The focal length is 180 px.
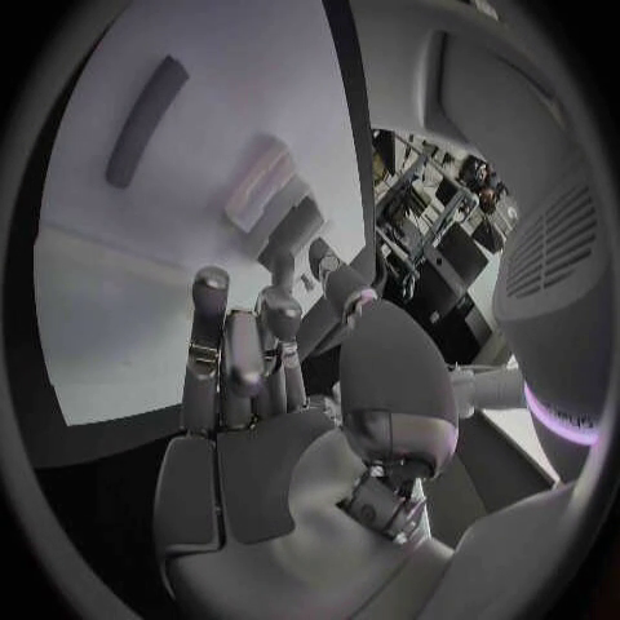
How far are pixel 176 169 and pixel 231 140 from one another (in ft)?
0.115

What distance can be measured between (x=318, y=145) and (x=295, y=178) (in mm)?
33

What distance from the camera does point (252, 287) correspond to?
18.6cm

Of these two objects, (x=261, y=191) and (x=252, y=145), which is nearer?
(x=252, y=145)

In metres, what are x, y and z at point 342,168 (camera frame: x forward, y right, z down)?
(0.154, 0.039, -0.115)

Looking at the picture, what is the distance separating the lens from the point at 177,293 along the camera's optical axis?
0.115 meters

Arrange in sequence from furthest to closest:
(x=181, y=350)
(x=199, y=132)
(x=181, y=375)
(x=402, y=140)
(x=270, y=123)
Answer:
(x=402, y=140), (x=181, y=375), (x=181, y=350), (x=270, y=123), (x=199, y=132)

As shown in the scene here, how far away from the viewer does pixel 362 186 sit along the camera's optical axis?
19.6cm

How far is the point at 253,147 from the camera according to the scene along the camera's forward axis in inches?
3.59

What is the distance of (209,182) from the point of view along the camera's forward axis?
0.088 metres

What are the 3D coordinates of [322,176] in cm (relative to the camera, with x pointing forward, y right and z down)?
(14.5, 1.6, -9.9)

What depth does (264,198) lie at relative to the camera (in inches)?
4.53

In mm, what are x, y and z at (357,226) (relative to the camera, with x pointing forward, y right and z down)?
(263, 84, -106)

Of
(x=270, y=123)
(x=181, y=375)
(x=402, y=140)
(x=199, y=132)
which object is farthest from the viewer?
(x=402, y=140)

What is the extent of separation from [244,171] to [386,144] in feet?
3.323

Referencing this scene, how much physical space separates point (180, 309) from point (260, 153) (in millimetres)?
116

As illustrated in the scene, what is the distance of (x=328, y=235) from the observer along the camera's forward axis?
22.0 centimetres

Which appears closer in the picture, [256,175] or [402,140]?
[256,175]

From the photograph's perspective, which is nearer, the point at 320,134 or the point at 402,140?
the point at 320,134

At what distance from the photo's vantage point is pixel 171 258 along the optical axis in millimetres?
99

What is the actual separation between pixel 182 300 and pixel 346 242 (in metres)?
0.242

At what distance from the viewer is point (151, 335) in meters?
0.112

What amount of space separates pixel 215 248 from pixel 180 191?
48 millimetres
